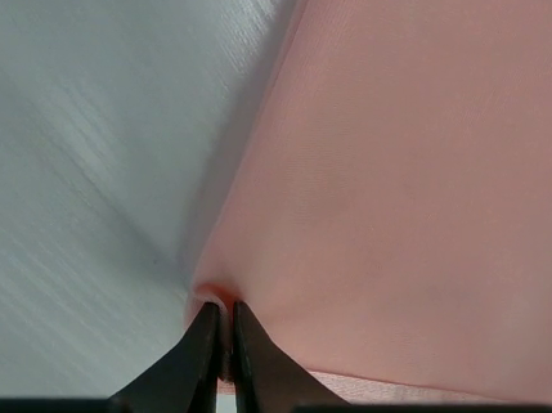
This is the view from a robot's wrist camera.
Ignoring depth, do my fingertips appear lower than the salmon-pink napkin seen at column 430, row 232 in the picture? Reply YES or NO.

YES.

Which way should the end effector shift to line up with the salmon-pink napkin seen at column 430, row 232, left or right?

Right, no doubt.

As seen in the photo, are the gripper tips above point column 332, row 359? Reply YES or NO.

YES.

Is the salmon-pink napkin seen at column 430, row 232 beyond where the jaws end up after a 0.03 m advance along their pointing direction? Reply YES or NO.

NO.

